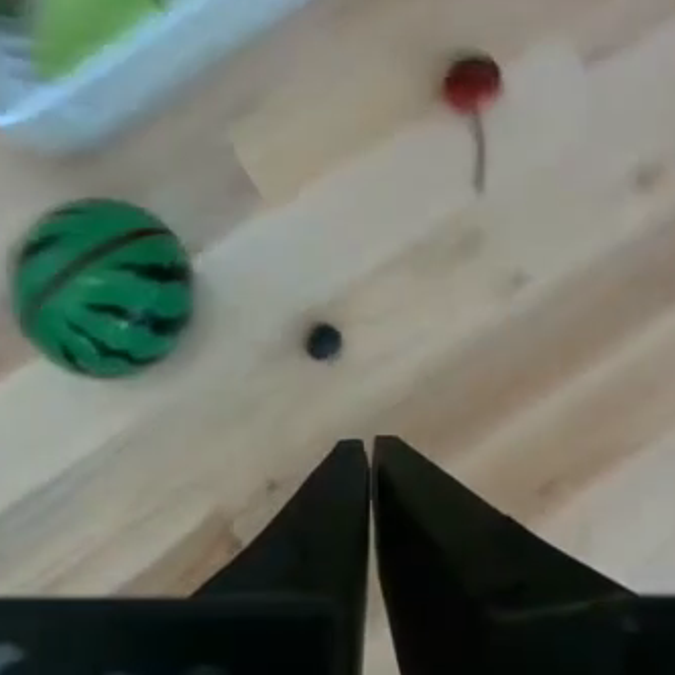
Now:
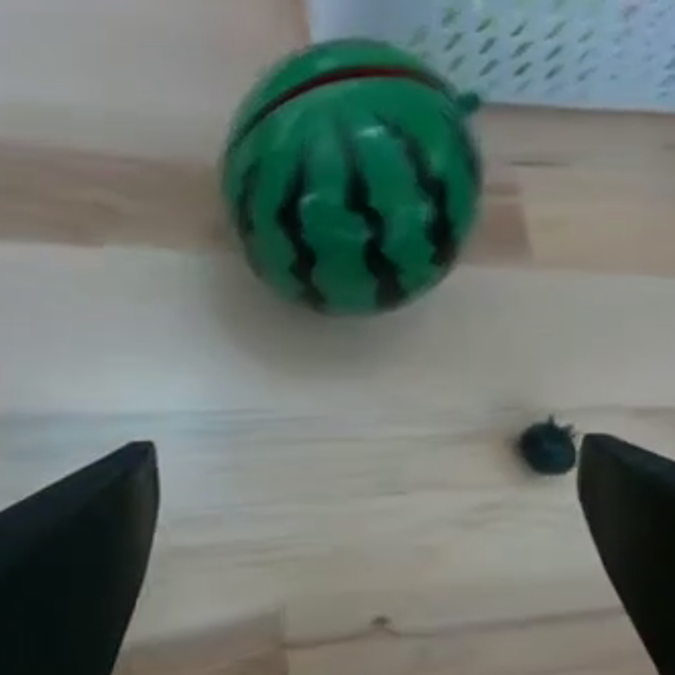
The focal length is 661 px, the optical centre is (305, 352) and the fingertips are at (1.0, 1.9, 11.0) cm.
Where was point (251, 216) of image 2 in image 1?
[69, 353]
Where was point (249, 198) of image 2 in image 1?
[63, 346]
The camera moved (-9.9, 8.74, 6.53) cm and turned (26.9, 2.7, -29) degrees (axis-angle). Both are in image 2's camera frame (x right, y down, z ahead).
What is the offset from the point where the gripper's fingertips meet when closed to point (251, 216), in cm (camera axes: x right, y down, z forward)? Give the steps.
In image 1: (69, 353)
Lens distortion: small
Corrected for the turn = (69, 353) rotated by (-26.9, -2.7, 29) degrees = (-34, 534)
Parallax in y = 534 − 216 = 318 px
Pixels from centre = 534 − 352 = 182 px
Depth = (focal length × move down − pixels from centre × move ahead) ÷ parallax = (661 × 8.74 − 182 × 6.53) ÷ 318 = (5777.14 − 1188.46) ÷ 318 = 4588.68 ÷ 318 = 14.4 cm
Right of the camera = (x − centre x) × depth ÷ focal length = (251 − 305) × 14.4 ÷ 661 = -1.2 cm
Down from the camera = (y − centre y) × depth ÷ focal length = (216 − 352) × 14.4 ÷ 661 = -3.0 cm
From the fingertips = (right, down, depth) − fingertips = (-1.2, -3.0, 14.4) − (1.0, 1.9, 11.0) = (-2.2, -4.9, 3.4) cm
Would the fingertips close on that exact spot? no
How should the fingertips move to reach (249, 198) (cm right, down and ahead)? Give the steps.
In image 1: (63, 346)
Lens distortion: small
Corrected for the turn = (63, 346) rotated by (-26.9, -2.7, 29) degrees = (-35, 524)
Parallax in y = 524 − 198 = 326 px
Pixels from centre = 524 − 352 = 172 px
Depth = (focal length × move down − pixels from centre × move ahead) ÷ parallax = (661 × 8.74 − 172 × 6.53) ÷ 326 = (5777.14 − 1123.16) ÷ 326 = 4653.98 ÷ 326 = 14.3 cm
Right of the camera = (x − centre x) × depth ÷ focal length = (249 − 305) × 14.3 ÷ 661 = -1.2 cm
Down from the camera = (y − centre y) × depth ÷ focal length = (198 − 352) × 14.3 ÷ 661 = -3.3 cm
From the fingertips = (right, down, depth) − fingertips = (-1.2, -3.3, 14.3) − (1.0, 1.9, 11.0) = (-2.2, -5.2, 3.3) cm
Would the fingertips close on that exact spot? no
